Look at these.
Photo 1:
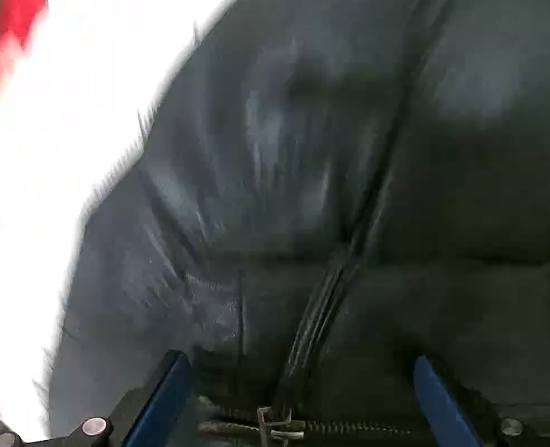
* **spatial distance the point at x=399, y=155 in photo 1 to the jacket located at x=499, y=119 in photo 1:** 0.04 m
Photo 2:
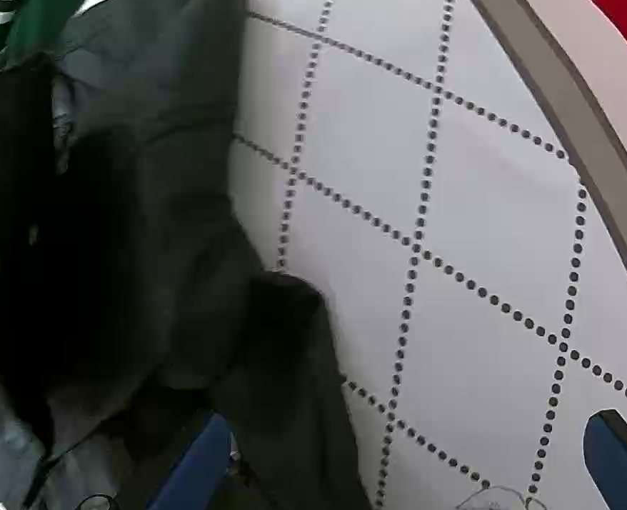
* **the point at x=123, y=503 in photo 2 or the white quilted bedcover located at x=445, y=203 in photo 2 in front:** the point at x=123, y=503 in photo 2
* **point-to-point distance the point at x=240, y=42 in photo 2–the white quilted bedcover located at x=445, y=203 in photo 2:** 0.13 m
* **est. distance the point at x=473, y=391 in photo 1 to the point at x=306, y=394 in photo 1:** 0.06 m
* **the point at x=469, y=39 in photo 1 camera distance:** 0.09 m
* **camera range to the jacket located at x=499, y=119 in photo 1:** 0.09 m
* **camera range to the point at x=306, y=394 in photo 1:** 0.11 m
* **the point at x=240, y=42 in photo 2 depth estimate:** 0.20 m
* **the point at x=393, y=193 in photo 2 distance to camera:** 0.16 m
